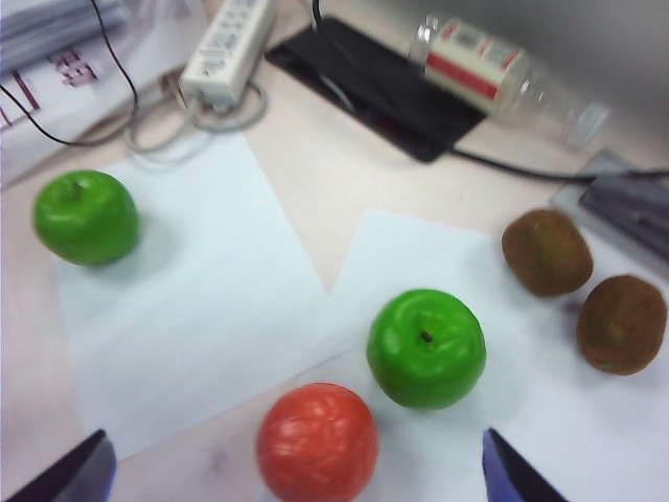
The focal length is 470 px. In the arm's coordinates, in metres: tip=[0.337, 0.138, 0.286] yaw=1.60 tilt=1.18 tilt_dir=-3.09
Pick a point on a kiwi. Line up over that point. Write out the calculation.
Kiwi: at (623, 313)
Spot straight below the gripper: below the picture
Gap right in the picture ≈ 0.187 m
Gap up in the picture ≈ 0.135 m
Picture right, in the arm's axes = (cos(yaw), sin(yaw)) = (cos(1.60), sin(1.60)) = (-0.029, 1.000)
Picture up, in the arm's axes = (-sin(yaw), cos(yaw)) = (-1.000, -0.029)
Move = gap right × picture right + gap up × picture up = 0.187 × (-0.029, 1.000) + 0.135 × (-1.000, -0.029) = (-0.140, 0.183) m
New position = tip + move = (0.337, 0.138) + (-0.140, 0.183) = (0.197, 0.321) m
Length of the move = √((-0.140)² + 0.183²) = 0.230 m
Lined up already (within 0.02 m)? 0.230 ≥ 0.02, so no
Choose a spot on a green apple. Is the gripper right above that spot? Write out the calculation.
Green apple: at (85, 213)
Spot straight below the gripper: below the picture
Gap right in the picture ≈ -0.210 m
Gap up in the picture ≈ 0.218 m
Picture right, in the arm's axes = (cos(yaw), sin(yaw)) = (cos(1.60), sin(1.60)) = (-0.029, 1.000)
Picture up, in the arm's axes = (-sin(yaw), cos(yaw)) = (-1.000, -0.029)
Move = gap right × picture right + gap up × picture up = -0.210 × (-0.029, 1.000) + 0.218 × (-1.000, -0.029) = (-0.212, -0.216) m
New position = tip + move = (0.337, 0.138) + (-0.212, -0.216) = (0.125, -0.078) m
Length of the move = √((-0.212)² + (-0.216)²) = 0.303 m
Lined up (within 0.02 m)? 0.303 ≥ 0.02, so no
